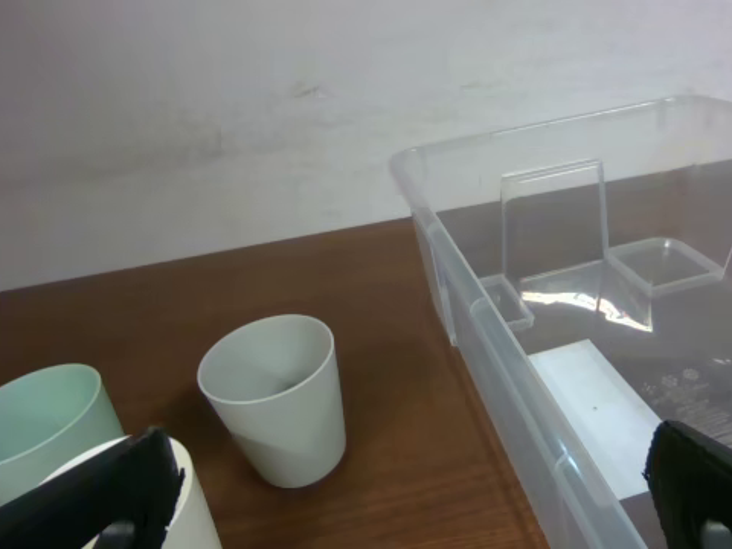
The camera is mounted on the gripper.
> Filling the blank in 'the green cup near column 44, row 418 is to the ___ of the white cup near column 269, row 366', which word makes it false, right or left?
right
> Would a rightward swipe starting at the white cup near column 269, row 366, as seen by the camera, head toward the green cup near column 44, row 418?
no
